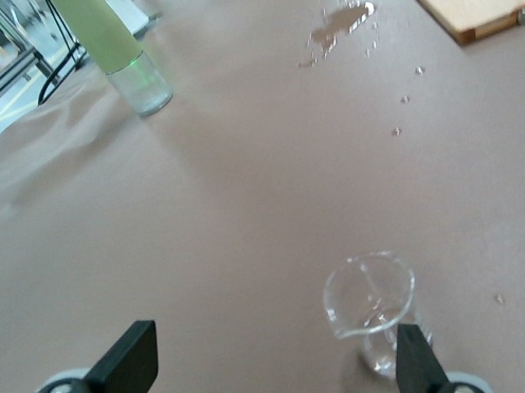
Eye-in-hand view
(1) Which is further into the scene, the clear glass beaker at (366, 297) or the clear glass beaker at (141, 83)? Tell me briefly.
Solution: I think the clear glass beaker at (141, 83).
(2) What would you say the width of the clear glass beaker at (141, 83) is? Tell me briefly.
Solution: About 6.7 cm, judging by the image.
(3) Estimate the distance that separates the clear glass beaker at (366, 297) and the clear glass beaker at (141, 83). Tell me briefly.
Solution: About 53.0 cm.
